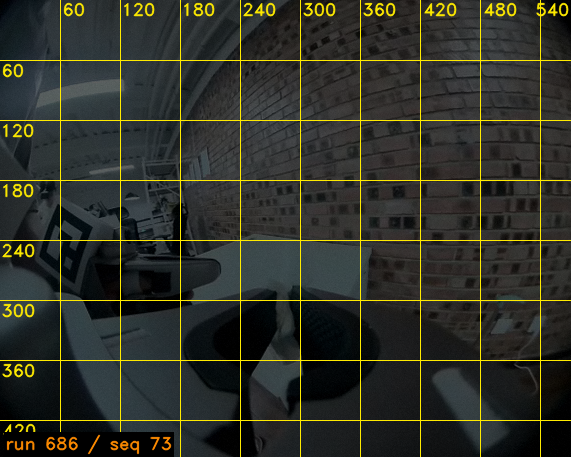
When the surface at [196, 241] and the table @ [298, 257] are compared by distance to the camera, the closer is the table @ [298, 257].
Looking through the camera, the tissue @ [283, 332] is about 104 mm away.
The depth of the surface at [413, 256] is 487 mm.
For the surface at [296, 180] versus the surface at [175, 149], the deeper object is the surface at [175, 149].
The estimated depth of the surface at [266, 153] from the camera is 831 mm.
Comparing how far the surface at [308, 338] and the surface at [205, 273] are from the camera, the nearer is the surface at [308, 338].
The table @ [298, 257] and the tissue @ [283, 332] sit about 61 mm from each other.
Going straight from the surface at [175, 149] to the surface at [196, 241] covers 1777 mm.
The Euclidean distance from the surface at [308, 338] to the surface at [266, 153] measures 921 mm.
